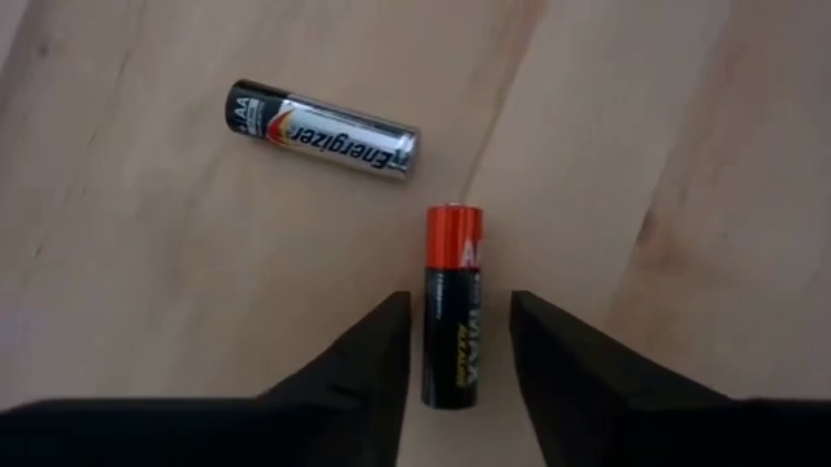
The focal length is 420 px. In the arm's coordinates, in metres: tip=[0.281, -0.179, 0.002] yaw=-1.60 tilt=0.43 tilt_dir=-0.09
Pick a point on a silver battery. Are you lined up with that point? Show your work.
Silver battery: pixel (326, 130)
Where the gripper would land: (457, 310)
Gap right in the image ≈ -0.032 m
Gap up in the image ≈ 0.045 m
Image right, in the arm's axes = (cos(yaw), sin(yaw)) = (cos(-1.60), sin(-1.60)) = (-0.029, -1.000)
Image up, in the arm's axes = (-sin(yaw), cos(yaw)) = (1.000, -0.029)
Move = gap right · image right + gap up · image up = -0.032 · (-0.029, -1.000) + 0.045 · (1.000, -0.029) = (0.046, 0.031) m
New position = tip + move = (0.281, -0.179) + (0.046, 0.031) = (0.327, -0.148) m
Length of the move = √(0.046² + 0.031²) = 0.055 m
Lined up (within 0.02 m)? 0.055 ≥ 0.02, so no
